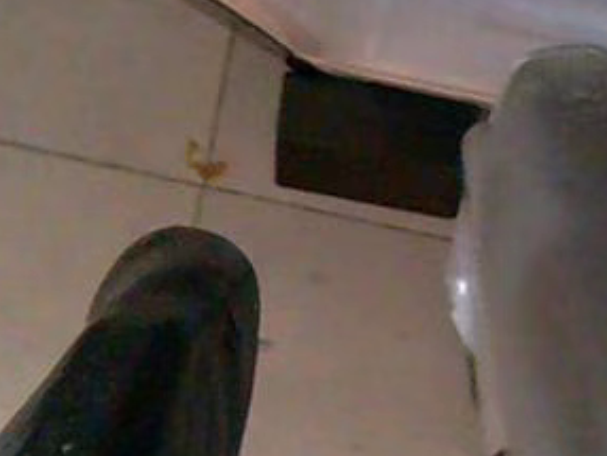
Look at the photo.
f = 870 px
depth of point (x=357, y=323): 0.53 meters
point (x=35, y=204) camera range: 0.57 meters
distance point (x=162, y=160) to point (x=22, y=58): 0.11 meters
proximity winner point (x=397, y=26) vs point (x=22, y=58): point (x=397, y=26)
depth to point (x=30, y=266): 0.57 meters
point (x=397, y=26) → point (x=35, y=204) length: 0.28 meters
point (x=162, y=160) depth value: 0.55 meters
point (x=228, y=297) depth: 0.09 meters
